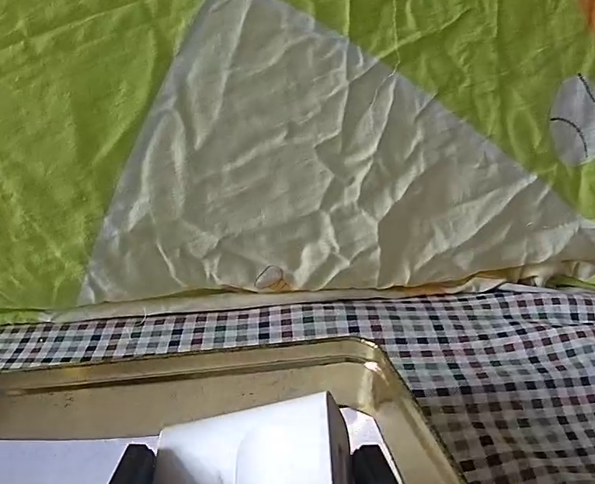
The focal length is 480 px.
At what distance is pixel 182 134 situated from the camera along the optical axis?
0.264m

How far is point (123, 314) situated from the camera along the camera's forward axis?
307 mm

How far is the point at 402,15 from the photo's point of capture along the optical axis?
263 millimetres

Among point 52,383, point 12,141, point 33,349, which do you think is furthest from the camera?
point 33,349

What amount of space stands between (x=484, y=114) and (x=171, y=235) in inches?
8.51

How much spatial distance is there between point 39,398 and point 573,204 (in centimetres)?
37.6

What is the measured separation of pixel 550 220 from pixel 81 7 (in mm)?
342

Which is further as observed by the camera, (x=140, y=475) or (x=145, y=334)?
(x=145, y=334)

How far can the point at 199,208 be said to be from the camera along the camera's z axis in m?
0.282

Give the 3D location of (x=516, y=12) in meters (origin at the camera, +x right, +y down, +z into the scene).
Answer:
(0.148, -0.160, 0.273)

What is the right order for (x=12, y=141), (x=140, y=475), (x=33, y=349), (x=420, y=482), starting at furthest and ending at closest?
1. (x=33, y=349)
2. (x=12, y=141)
3. (x=420, y=482)
4. (x=140, y=475)

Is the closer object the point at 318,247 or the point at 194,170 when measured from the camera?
the point at 194,170

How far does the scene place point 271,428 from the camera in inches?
4.07

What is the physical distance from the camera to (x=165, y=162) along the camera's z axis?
0.875 feet

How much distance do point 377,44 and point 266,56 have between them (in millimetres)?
66

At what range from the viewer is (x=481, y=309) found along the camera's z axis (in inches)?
12.48

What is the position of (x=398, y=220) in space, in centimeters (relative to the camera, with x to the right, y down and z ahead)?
(6.6, -1.5, 30.7)

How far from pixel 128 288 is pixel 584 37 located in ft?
1.217

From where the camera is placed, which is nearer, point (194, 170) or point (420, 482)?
point (420, 482)

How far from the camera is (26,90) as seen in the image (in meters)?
0.232

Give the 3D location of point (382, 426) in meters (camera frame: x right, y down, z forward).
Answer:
(0.040, 0.081, 0.201)

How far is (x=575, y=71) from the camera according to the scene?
0.960 ft

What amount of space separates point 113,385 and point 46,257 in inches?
4.77
